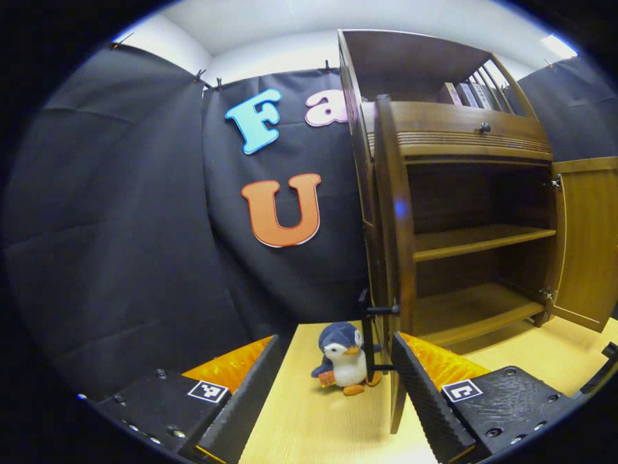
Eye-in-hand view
The scene depth at the point at column 464, row 362 is 7.7 cm.
Of the point at column 441, row 265 and the point at column 280, row 161, the camera is farther from the point at column 280, row 161.
Relative to the camera, the point at column 343, row 238 sits at a depth of 82.6 cm.
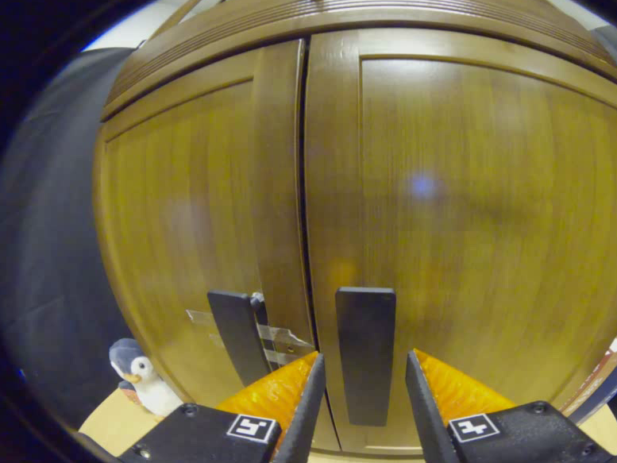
The scene depth at the point at column 237, row 115 is 15.0 cm.
Of the point at column 234, row 365 and the point at column 297, row 376, the camera is farther from the point at column 234, row 365.
Relative to the camera, the point at column 553, row 279 sits at a depth of 10.6 cm.
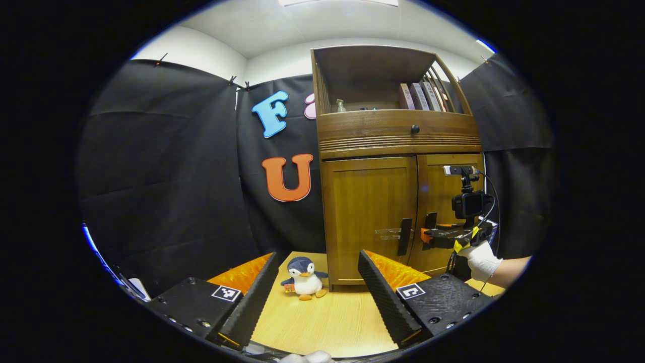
The scene depth at the point at column 385, row 88 is 68.8 cm.
Of the point at column 391, row 231 and the point at column 339, row 78, the camera is farther from the point at column 339, row 78.
Relative to the camera, the point at column 386, row 231 sits at a depth of 42.5 cm.
